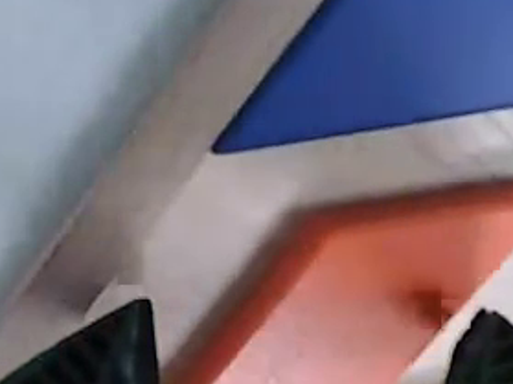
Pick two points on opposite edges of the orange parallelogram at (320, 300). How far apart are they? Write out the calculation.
Physical size ≈ 3.0 cm
Endpoints: (272, 256), (401, 374)
Apparent size = sqrt((401 - 272)^2 + (374 - 256)^2) = 175 px
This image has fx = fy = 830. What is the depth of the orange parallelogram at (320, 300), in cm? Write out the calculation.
Depth = focal length * physical size / apparent size = 830 * 3.0 / 175 = 14.2 cm
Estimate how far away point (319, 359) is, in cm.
13.6
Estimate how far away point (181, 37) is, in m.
0.13
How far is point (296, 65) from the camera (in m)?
0.12
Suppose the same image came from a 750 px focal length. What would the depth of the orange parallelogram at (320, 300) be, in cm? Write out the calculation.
Depth = focal length * physical size / apparent size = 750 * 3.0 / 175 = 12.9 cm
